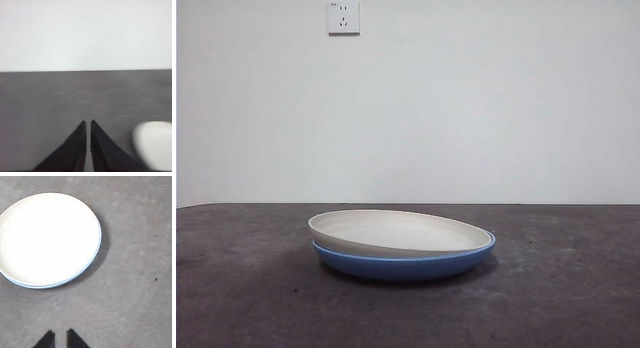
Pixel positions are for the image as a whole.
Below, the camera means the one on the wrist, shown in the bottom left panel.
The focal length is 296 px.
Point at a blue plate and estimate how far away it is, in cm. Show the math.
Pixel: (90, 259)
Opposite edges: (6, 278), (83, 202)
Span in pixels = √((83 - 6)² + (278 - 202)²) = 108 px
Real span ≈ 19.9 cm
Depth = focal length · real span / span in pixels = 296 · 19.9 / 108 = 54.5 cm
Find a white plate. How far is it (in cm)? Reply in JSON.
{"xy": [44, 238], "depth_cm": 54.8}
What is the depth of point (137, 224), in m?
0.537
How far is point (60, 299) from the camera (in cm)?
49.0
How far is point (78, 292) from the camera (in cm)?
49.0
